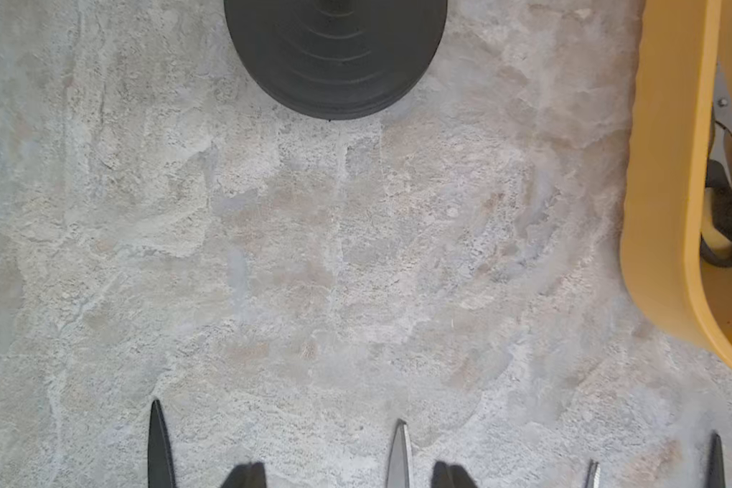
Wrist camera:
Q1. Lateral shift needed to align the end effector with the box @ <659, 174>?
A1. 12.9 cm right

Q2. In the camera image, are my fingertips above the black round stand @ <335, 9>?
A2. no

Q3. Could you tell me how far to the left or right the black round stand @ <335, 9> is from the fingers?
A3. 1.1 cm left

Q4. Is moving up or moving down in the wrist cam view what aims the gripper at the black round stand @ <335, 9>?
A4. up

